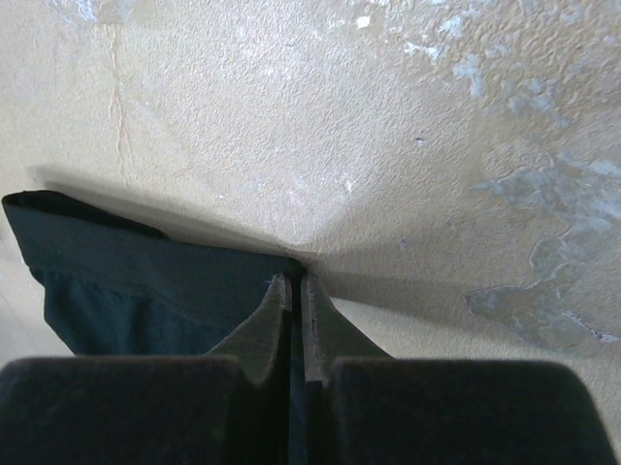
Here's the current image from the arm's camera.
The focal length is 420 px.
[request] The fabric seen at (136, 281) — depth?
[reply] 19.6 centimeters
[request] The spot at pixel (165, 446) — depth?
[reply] 3.0 centimeters
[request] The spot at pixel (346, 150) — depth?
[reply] 11.9 centimeters
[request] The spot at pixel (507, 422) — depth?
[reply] 3.1 centimeters
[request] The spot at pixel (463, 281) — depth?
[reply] 12.2 centimeters
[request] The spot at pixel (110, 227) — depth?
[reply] 18.7 centimeters
